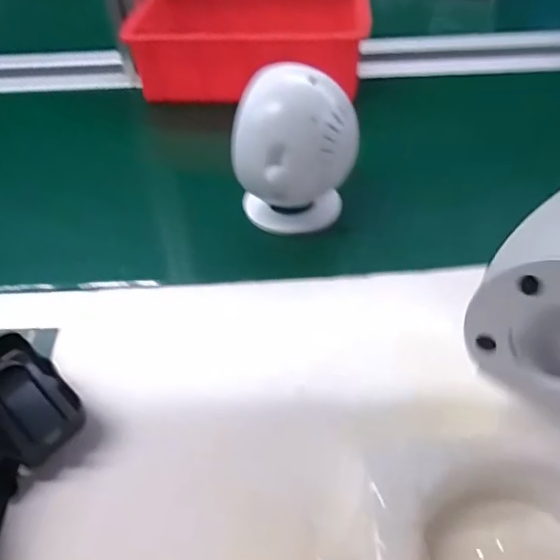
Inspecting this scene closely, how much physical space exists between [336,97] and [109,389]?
29.0 cm

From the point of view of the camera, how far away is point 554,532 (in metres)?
0.268

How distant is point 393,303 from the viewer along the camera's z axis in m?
0.406

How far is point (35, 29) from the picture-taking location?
170.7 cm

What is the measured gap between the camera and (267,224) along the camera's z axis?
49.6cm

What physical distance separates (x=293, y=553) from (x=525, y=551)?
12.8cm

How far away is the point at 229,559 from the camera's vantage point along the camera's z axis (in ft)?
0.952

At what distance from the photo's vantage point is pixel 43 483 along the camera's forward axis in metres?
0.310

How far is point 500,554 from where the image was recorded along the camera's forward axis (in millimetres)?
275

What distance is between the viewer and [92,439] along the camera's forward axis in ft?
1.089

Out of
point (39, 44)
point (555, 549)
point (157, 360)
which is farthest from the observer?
point (39, 44)

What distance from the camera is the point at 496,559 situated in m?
0.275

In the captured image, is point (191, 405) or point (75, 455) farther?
point (191, 405)

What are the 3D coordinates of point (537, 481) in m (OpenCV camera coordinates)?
(0.144, 0.113, 0.281)

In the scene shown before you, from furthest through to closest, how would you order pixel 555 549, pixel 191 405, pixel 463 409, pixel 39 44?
pixel 39 44
pixel 191 405
pixel 463 409
pixel 555 549

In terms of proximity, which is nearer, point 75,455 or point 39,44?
point 75,455

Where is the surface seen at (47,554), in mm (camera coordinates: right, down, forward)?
(-134, 158, 284)

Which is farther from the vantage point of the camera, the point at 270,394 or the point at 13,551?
the point at 270,394

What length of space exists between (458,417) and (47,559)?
0.256 meters

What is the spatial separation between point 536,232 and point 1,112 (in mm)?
782

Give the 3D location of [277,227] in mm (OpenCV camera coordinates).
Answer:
(-2, -48, 495)

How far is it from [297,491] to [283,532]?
0.026 meters

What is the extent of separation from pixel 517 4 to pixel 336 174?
1978 millimetres
